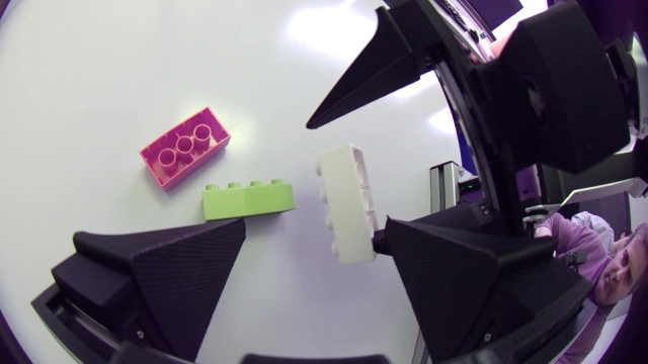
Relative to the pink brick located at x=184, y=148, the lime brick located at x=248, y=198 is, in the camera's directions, 51 mm to the right, 34 mm down and 4 mm back.
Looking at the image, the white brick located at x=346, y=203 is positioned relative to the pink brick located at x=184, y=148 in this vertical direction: down.
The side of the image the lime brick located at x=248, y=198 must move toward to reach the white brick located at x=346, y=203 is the right.
